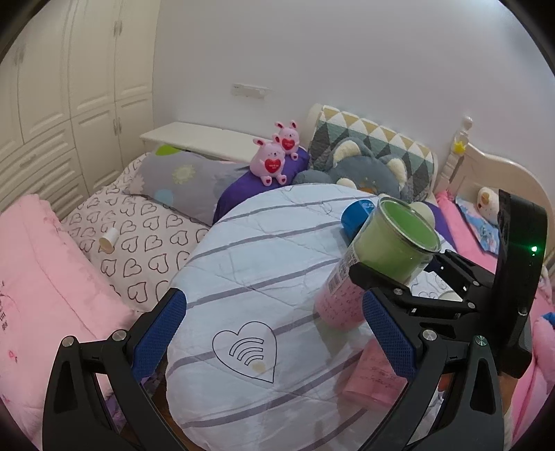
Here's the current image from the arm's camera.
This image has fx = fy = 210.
What's the depth of the pink cup seen at <375, 378> in this frame? I need it in metres.
Depth: 0.132 metres.
Which is further into the scene, the spot at pixel <360, 236> or the spot at pixel <270, 232>?
The spot at pixel <270, 232>.
Can you tell how far the spot at pixel <269, 322> is from the camera? I need it in metres.
It's 0.209 metres away.
Distance of the spot at pixel <132, 196> from the lens? I need it in metres.
It's roughly 0.946 metres from the lens.
Checking: how far is the spot at pixel <365, 261> from my camera right now? I need it in metres.
Depth: 0.155 metres.
The spot at pixel <171, 91> is how far from the camera? I need it in metres.
1.275 metres, roughly.
